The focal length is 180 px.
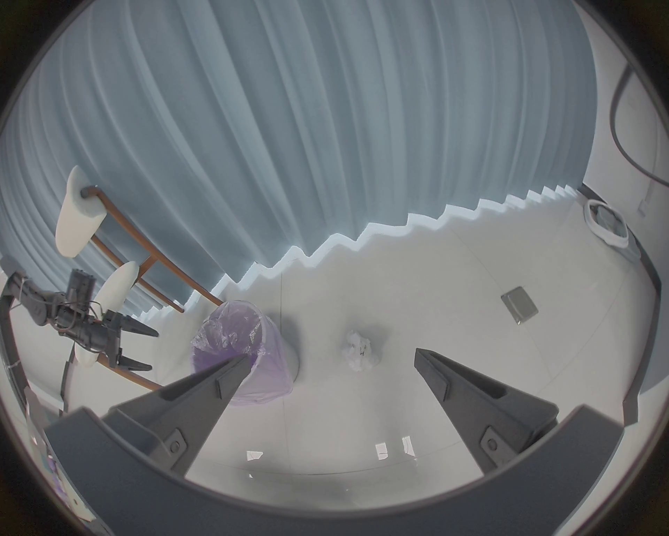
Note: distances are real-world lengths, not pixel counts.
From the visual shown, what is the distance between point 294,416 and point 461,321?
575mm

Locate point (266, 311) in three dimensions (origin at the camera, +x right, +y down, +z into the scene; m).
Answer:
(-0.271, 0.176, 0.696)

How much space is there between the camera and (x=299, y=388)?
0.474 m

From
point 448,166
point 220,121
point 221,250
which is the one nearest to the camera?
point 220,121

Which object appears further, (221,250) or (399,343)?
(221,250)

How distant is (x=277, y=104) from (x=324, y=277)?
625 millimetres

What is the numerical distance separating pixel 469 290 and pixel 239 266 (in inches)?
37.71

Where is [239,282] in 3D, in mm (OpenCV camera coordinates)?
(-478, 74, 852)

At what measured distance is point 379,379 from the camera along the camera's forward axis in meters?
0.444

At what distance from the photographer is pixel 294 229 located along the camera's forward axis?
69.6 cm

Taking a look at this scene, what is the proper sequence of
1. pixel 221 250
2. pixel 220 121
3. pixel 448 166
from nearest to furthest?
pixel 220 121, pixel 448 166, pixel 221 250

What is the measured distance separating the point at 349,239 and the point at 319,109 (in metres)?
0.553

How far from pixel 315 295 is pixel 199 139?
0.661 m

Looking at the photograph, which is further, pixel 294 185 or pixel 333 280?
pixel 333 280

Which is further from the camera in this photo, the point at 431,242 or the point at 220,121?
the point at 431,242

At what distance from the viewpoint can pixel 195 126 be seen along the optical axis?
35.8cm

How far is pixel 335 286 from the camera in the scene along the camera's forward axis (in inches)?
27.31

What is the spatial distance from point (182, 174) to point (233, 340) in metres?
0.575

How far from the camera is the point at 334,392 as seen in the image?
0.448 meters

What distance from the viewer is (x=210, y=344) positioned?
0.376 m

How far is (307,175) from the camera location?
0.597m

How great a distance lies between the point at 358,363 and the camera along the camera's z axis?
0.451m

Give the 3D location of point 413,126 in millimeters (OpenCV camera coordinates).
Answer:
(262, -462, 467)
